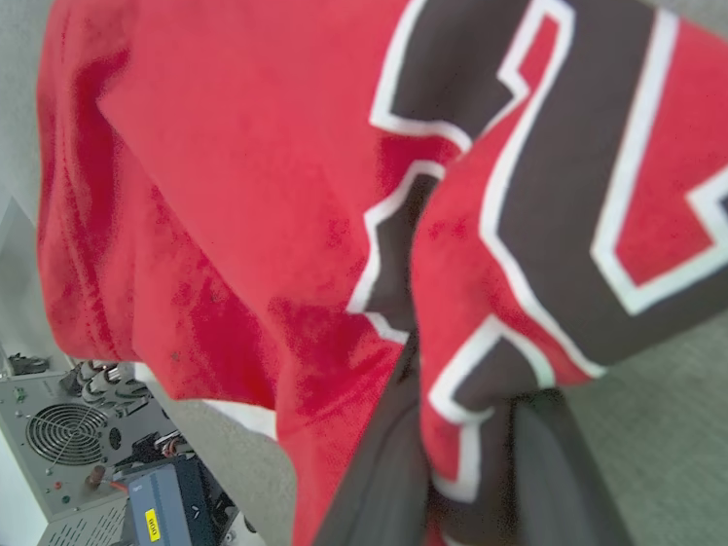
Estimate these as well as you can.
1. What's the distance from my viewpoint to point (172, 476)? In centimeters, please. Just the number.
54.6
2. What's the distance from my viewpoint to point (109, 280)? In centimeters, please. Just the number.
17.0
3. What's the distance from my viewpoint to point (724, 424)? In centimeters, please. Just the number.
8.3
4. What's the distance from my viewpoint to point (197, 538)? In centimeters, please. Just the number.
51.9
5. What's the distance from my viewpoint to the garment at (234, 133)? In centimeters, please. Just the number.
12.4
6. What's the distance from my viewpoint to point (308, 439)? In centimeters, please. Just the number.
12.2
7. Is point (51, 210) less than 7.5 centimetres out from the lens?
nope
